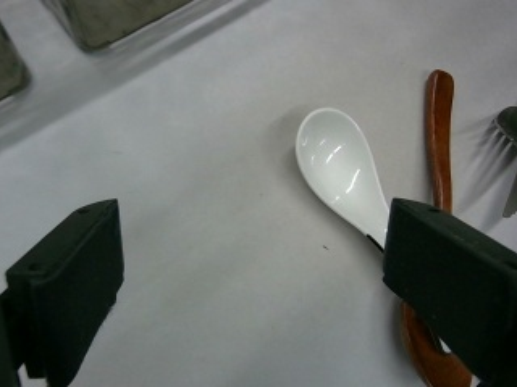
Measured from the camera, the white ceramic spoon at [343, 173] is 18.1 centimetres away.
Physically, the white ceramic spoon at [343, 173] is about 6.4 centimetres in length.
